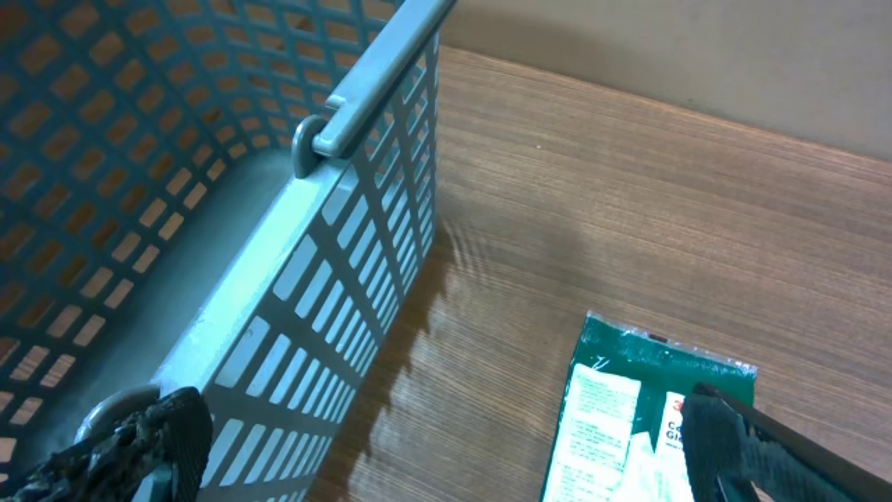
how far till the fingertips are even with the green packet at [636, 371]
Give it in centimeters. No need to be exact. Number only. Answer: 21
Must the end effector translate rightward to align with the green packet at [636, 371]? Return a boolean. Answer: True
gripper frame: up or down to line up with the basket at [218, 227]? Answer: down
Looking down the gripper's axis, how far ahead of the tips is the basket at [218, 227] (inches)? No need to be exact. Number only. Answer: 13
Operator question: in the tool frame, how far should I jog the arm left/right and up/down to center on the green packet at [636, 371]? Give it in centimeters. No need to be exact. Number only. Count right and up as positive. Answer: 15, -17
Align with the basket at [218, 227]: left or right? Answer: left
